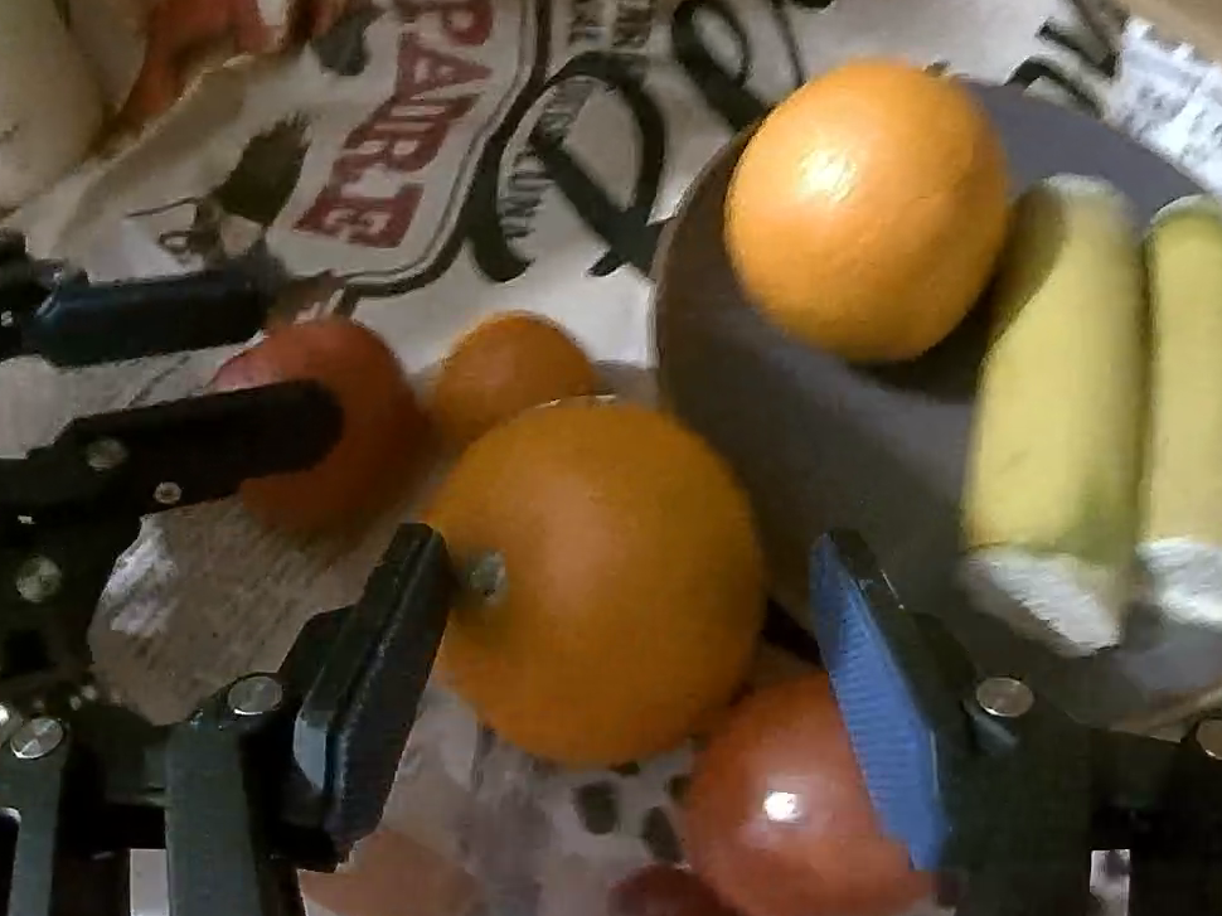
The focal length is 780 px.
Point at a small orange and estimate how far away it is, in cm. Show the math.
Position in the image: (509, 366)
Edge pixels: (430, 399), (574, 342)
Span in the image = sqrt((574 - 430)^2 + (399 - 342)^2) = 155 px
Physical span ≈ 3.3 cm
Distance = focal length * physical span / span in the image = 780 * 3.3 / 155 = 16.6 cm
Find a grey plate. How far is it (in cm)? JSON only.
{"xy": [832, 445], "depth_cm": 16.9}
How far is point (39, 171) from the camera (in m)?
0.271
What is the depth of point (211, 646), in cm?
14.9
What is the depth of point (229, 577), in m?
0.160
